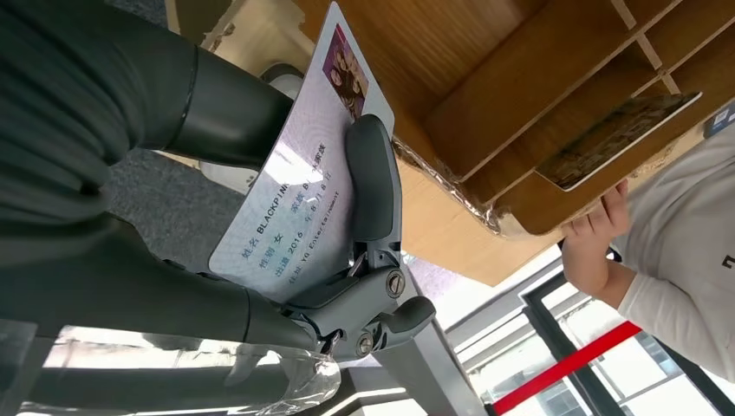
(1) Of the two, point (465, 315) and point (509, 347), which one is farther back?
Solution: point (509, 347)
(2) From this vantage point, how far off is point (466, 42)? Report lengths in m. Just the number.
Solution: 0.20
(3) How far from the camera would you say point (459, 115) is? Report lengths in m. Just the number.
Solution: 0.21
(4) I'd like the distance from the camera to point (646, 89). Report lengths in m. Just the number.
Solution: 0.18
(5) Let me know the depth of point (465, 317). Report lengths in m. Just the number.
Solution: 3.38
